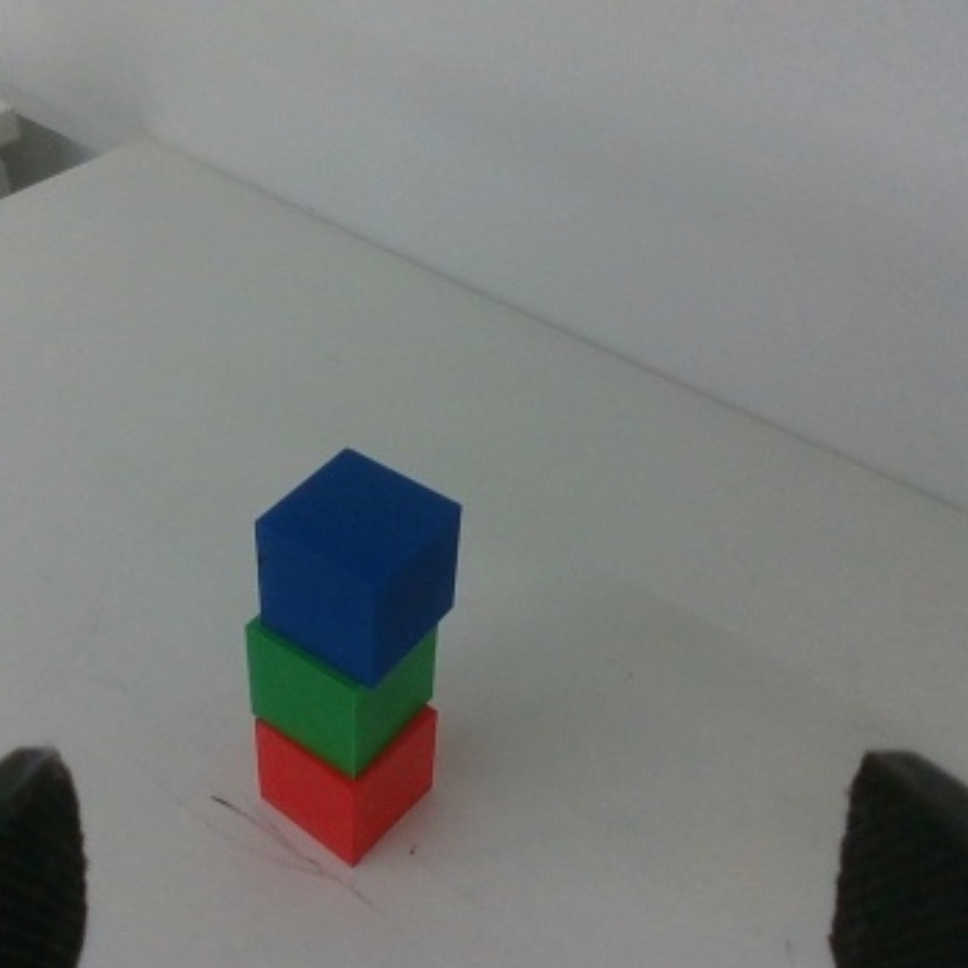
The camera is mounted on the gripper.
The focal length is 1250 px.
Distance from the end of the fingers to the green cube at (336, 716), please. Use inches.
Approx. 12.9 in.

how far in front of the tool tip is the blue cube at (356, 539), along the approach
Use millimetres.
Approx. 277 mm.

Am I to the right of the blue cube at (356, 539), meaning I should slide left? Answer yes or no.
Yes.

